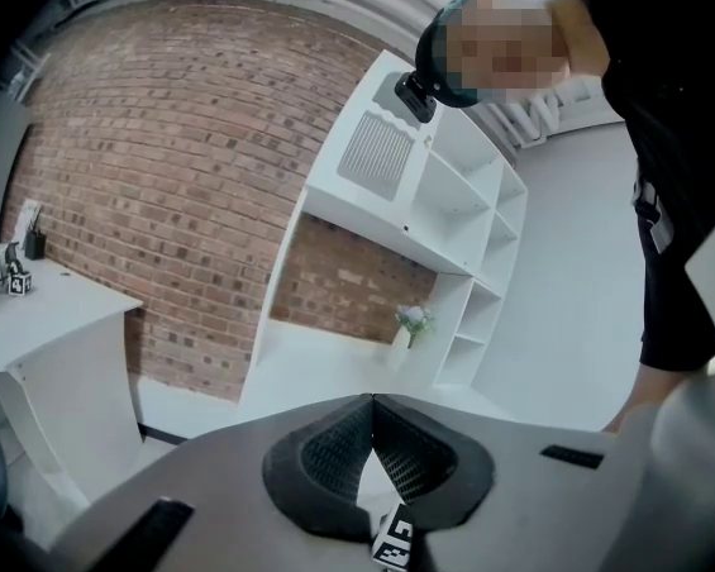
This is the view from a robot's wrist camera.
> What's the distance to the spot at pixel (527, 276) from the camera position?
Approximately 38.7 inches
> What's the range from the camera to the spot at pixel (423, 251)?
Approximately 26.2 inches
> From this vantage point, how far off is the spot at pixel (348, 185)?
Approximately 18.7 inches
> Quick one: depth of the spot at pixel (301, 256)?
Approximately 29.8 inches
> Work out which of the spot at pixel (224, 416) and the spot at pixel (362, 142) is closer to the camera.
The spot at pixel (362, 142)
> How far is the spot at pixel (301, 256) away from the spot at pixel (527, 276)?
Approximately 52.9 inches
